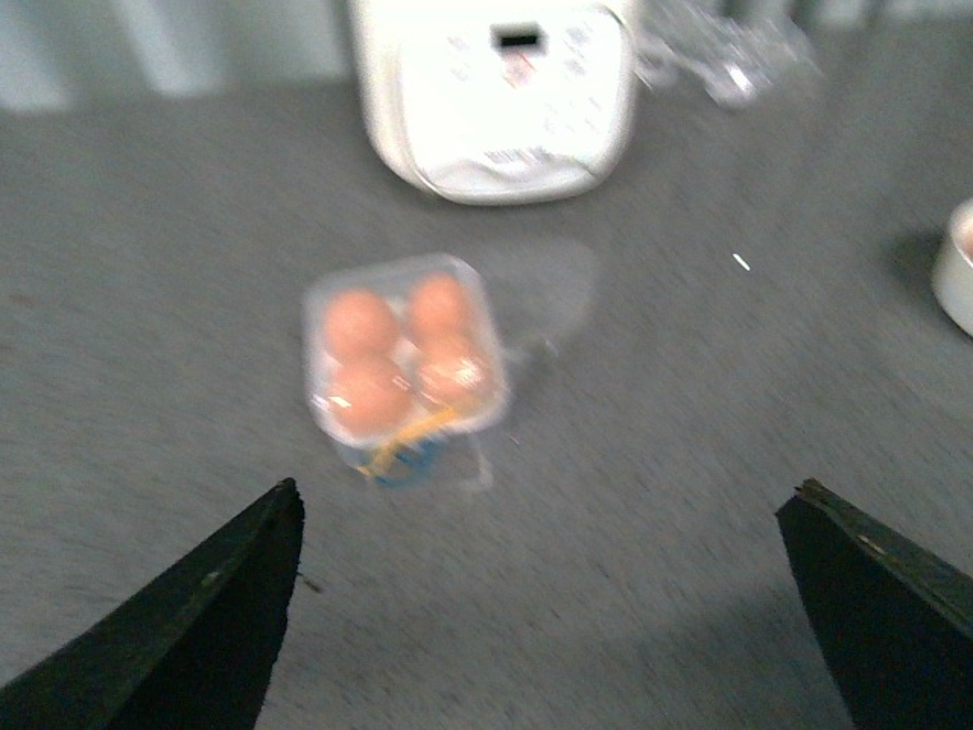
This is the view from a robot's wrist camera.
the top egg located at 441,307 aperture needed ... 34 mm.
the top egg located at 441,307 camera depth ... 341 mm.
